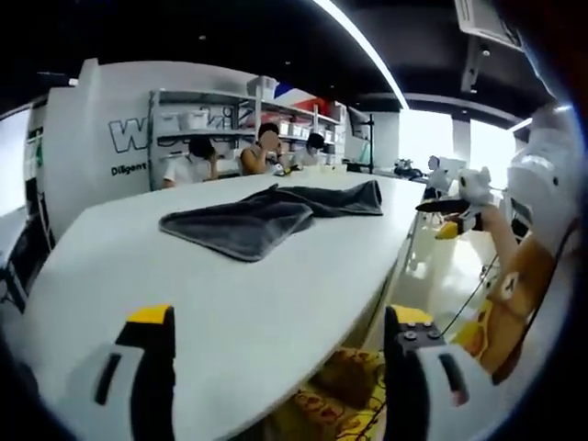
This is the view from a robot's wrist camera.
Operator: Which of these two is further from the camera: the spot at pixel (141, 248), the spot at pixel (186, 136)?
Robot: The spot at pixel (186, 136).
Operator: From the camera, how far is the white table at (138, 277), in metres?
Robot: 0.25 metres.
Operator: Please tell me the depth of the spot at pixel (233, 151) as seen from the camera. (Unit: metres)
Robot: 2.91 metres.
Operator: How far is the spot at pixel (331, 180) from me, looking through this camera, in metres?
Robot: 1.37 metres.
Operator: Could you check if the spot at pixel (152, 224) is closer to the camera than 1 metre? True or false?
Robot: True.
Operator: Determine the additional camera distance of the spot at pixel (222, 166) over the spot at pixel (176, 185). (Unit: metres)
Robot: 0.93 metres.
